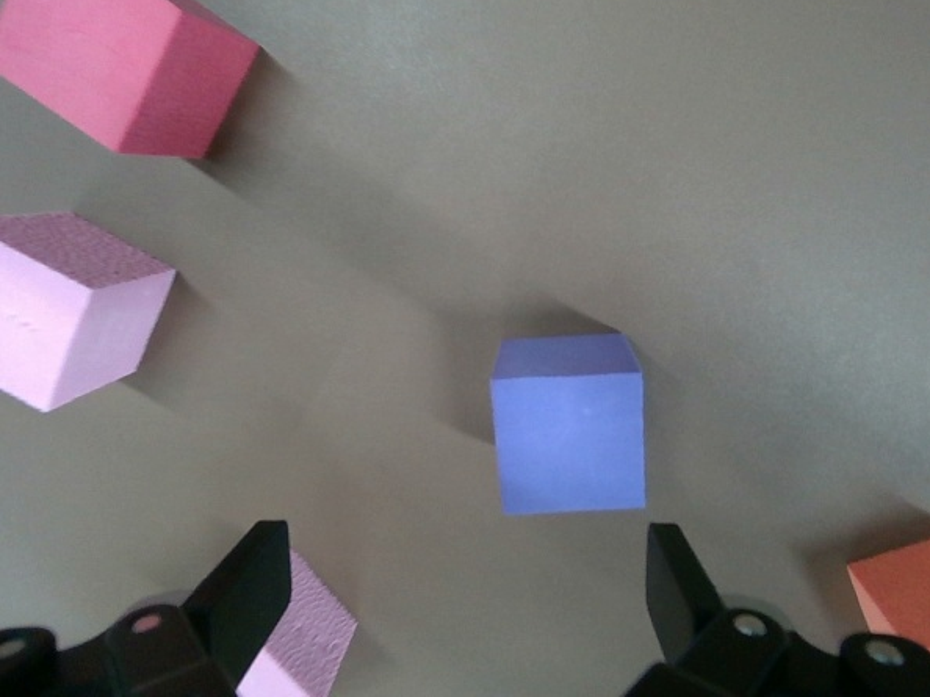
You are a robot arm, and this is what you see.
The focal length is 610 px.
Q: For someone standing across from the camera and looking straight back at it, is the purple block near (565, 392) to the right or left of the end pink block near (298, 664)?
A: Left.
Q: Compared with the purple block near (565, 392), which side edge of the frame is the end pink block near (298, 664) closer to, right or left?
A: Left.
